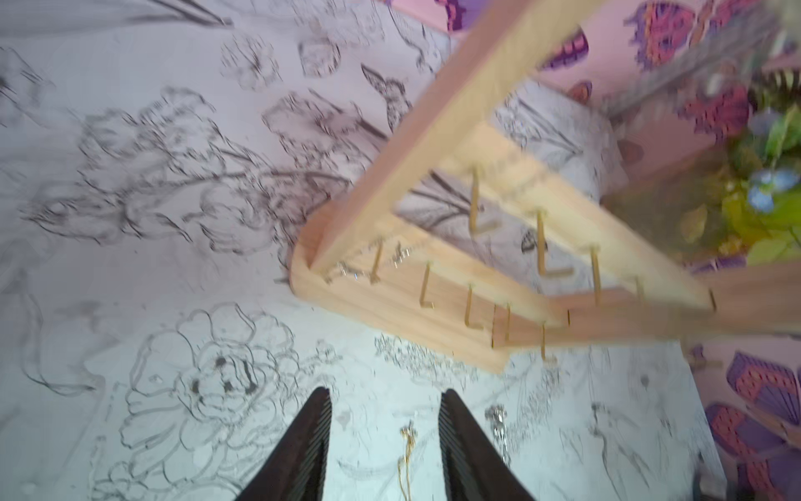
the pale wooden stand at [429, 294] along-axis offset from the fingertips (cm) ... 17.2
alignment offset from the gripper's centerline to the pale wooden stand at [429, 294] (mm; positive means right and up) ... [43, -83]
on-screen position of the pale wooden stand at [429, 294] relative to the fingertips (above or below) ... above
